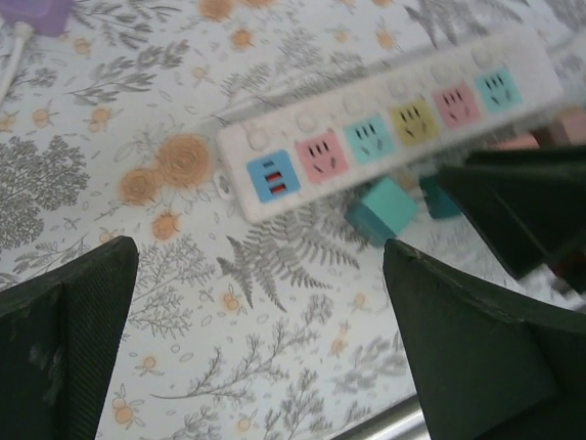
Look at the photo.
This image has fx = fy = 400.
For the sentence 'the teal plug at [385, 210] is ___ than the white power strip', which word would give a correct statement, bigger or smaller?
smaller

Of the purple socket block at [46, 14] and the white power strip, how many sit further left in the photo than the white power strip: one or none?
one

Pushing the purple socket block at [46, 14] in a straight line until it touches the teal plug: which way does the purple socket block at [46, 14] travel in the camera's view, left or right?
right

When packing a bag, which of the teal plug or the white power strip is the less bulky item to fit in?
the teal plug

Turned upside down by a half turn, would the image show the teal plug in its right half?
no

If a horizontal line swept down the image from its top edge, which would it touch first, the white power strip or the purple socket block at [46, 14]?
the purple socket block

